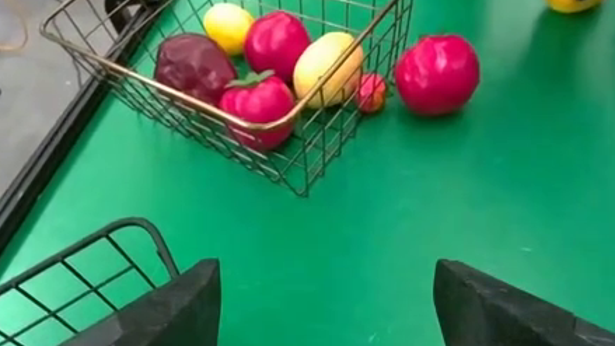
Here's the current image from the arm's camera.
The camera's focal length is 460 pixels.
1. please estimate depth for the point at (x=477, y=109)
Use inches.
16.7in
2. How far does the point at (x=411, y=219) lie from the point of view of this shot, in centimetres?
36.7cm
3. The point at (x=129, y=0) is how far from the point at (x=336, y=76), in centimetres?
34.9cm
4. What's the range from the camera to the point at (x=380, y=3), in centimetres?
53.9cm
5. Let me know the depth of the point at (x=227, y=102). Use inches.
15.4in
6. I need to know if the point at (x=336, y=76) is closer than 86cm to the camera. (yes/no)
yes
